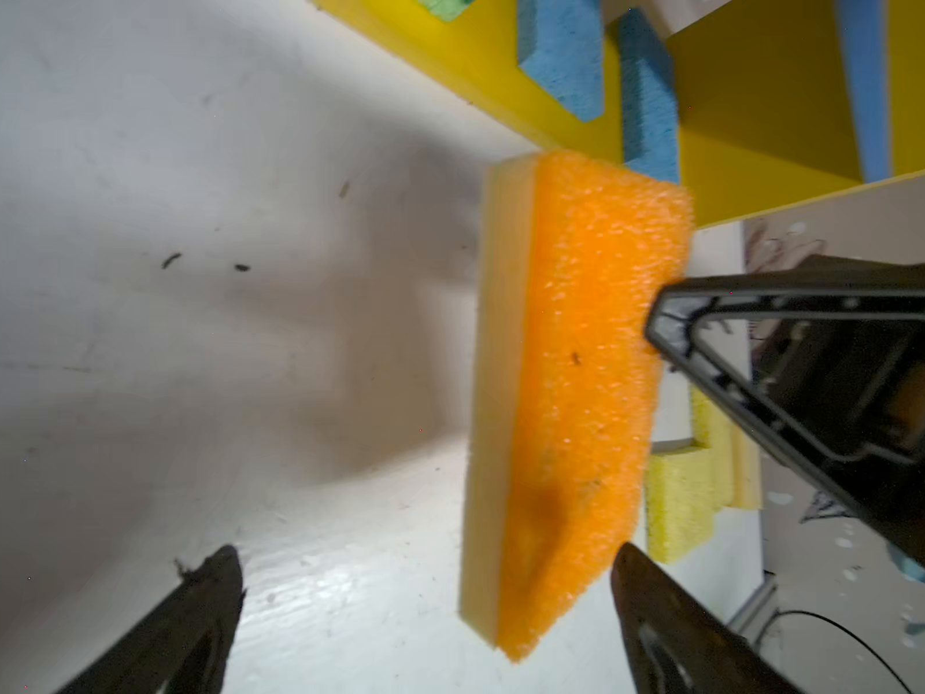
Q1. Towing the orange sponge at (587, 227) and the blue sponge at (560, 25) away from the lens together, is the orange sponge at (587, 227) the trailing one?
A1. yes

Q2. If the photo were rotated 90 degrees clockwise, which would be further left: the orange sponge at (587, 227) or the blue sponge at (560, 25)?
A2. the orange sponge

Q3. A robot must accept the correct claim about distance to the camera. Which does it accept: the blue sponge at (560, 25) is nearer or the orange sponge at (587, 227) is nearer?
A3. the orange sponge is nearer

